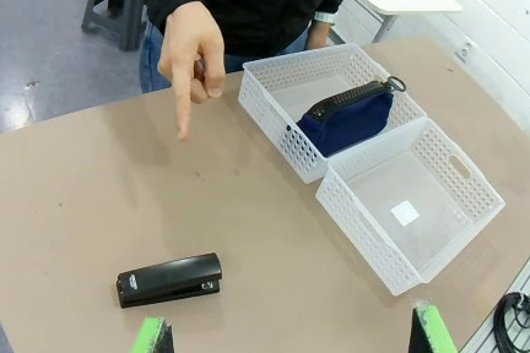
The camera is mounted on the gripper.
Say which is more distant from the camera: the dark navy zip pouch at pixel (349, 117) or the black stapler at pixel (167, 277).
dark navy zip pouch
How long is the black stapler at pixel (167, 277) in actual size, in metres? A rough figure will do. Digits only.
0.12
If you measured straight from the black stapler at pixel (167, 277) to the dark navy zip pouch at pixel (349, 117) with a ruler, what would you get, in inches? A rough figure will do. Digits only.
16
